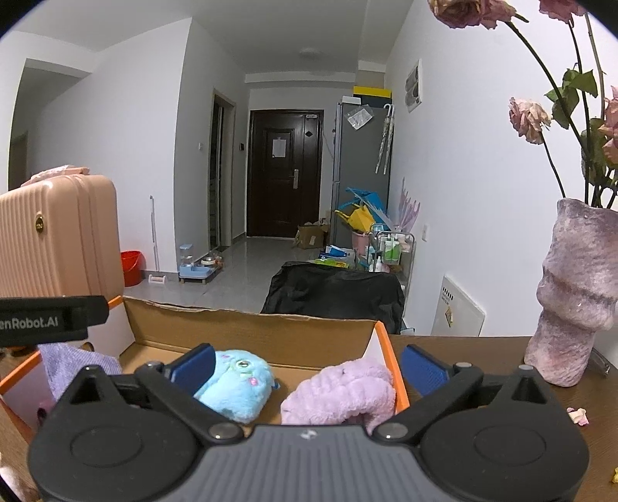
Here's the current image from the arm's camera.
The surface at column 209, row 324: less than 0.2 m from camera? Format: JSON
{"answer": false}
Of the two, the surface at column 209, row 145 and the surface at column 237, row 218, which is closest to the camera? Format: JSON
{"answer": "surface at column 209, row 145"}
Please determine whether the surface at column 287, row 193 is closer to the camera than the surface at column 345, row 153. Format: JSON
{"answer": false}
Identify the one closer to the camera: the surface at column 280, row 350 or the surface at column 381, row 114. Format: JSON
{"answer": "surface at column 280, row 350"}
